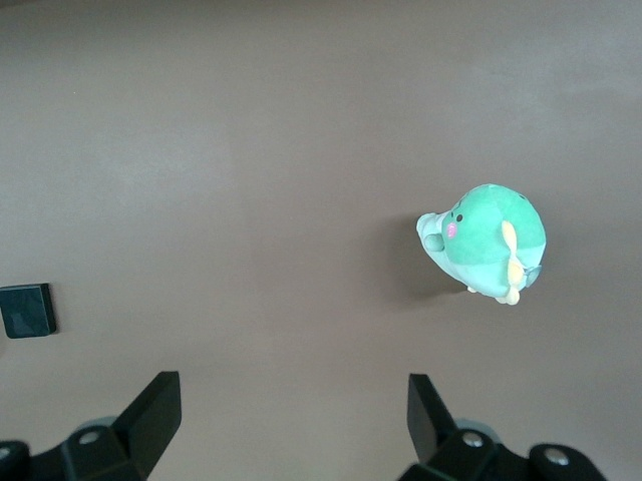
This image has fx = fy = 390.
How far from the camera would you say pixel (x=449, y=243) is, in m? Its depth is about 0.439 m.
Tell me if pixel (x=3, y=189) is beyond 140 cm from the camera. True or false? false
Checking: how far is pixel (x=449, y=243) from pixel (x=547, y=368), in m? My estimate is 0.324 m.
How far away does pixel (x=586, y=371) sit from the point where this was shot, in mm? Estimated at 595 mm.
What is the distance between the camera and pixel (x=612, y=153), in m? It's 0.545 m away.
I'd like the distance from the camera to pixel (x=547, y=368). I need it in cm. Around 59.8 cm.
